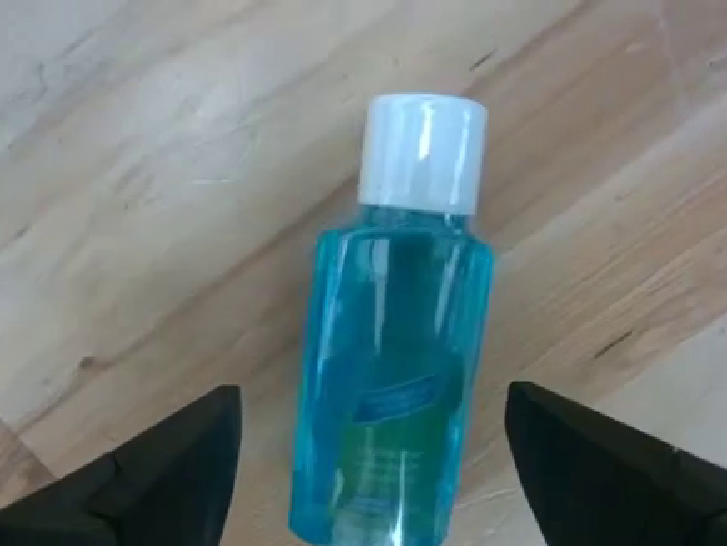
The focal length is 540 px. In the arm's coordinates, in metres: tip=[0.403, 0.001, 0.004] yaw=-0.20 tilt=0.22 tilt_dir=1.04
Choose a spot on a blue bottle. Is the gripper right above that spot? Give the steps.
Blue bottle: pixel (389, 368)
Where the gripper would land: (381, 399)
Offset right in the image ≈ -0.001 m
Offset up in the image ≈ 0.008 m
Image right, in the arm's axes = (cos(yaw), sin(yaw)) = (cos(-0.20), sin(-0.20)) = (0.980, -0.199)
Image up, in the arm's axes = (-sin(yaw), cos(yaw)) = (0.199, 0.980)
Move = offset right × image right + offset up × image up = -0.001 × (0.980, -0.199) + 0.008 × (0.199, 0.980) = (0.001, 0.008) m
Goal = tip + move = (0.403, 0.001) + (0.001, 0.008) = (0.404, 0.009) m
Distance to move = √(0.001² + 0.008²) = 0.008 m
Lined up (within 0.02 m)? 0.008 < 0.02, so yes
